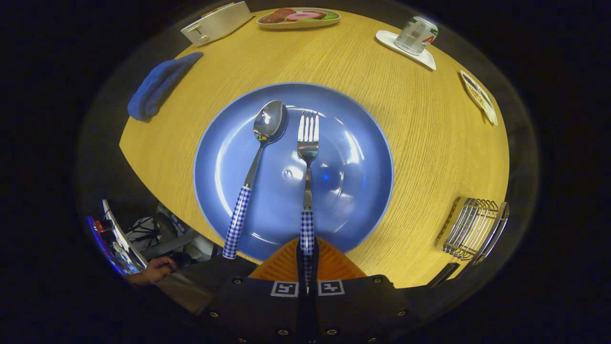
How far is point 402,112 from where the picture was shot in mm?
166

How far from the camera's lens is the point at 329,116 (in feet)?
0.519

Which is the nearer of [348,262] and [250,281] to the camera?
[250,281]

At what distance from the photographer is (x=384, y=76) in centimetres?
16.4

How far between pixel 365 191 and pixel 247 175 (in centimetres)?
12.2

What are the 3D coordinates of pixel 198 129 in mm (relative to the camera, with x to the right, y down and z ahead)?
(-161, -82, 176)

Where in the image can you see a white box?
(216, 22)

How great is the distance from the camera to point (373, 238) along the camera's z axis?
0.170 metres

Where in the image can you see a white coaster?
[426, 60]

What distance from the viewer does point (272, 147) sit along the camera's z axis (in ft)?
0.537

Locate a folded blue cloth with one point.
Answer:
(160, 86)

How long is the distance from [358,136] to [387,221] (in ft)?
0.399

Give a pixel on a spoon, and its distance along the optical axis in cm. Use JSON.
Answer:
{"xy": [260, 153], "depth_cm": 15.9}

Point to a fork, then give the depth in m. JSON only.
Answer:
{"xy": [308, 157], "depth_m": 0.159}

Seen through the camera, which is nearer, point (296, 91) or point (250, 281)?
point (250, 281)

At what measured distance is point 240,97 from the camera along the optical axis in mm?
135

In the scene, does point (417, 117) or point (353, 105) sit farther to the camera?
point (417, 117)

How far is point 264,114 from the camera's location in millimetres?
149

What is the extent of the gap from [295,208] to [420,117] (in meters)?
0.220

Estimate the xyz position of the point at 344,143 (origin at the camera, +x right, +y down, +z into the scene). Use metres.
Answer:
(0.038, -0.042, 0.160)

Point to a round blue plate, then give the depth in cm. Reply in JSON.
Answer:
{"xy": [362, 143], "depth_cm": 15.5}

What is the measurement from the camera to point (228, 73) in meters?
0.172

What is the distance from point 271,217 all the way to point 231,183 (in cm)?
6.3
